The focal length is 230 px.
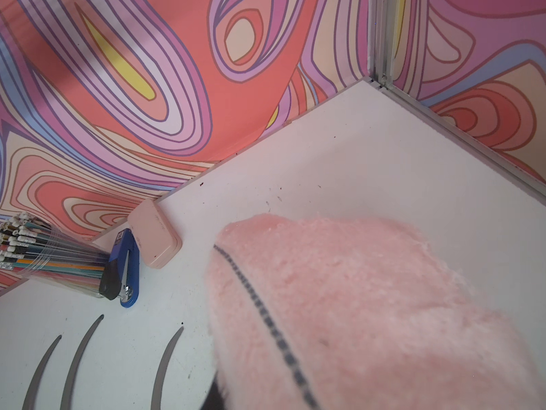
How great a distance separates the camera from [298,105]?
53.9 cm

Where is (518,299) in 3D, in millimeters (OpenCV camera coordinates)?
(263, 95, 266)

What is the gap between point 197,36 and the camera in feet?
1.27

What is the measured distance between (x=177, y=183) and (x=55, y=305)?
0.37 metres

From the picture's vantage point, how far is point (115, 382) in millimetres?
352

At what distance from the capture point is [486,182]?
338mm

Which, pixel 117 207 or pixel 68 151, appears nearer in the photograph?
pixel 68 151

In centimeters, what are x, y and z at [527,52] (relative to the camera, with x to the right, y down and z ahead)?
(29.3, -16.5, 28.7)

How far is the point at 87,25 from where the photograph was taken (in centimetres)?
32.7

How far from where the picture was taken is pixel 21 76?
1.097ft

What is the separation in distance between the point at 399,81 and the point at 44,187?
2.604 ft

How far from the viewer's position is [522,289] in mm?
270

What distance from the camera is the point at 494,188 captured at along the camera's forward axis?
331mm

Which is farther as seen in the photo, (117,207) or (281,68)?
(117,207)

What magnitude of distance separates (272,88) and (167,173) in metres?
0.30

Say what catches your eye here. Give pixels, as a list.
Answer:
- pale-pink rag (367,301)

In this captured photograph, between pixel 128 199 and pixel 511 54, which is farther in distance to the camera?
pixel 128 199

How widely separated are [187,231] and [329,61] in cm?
44.9
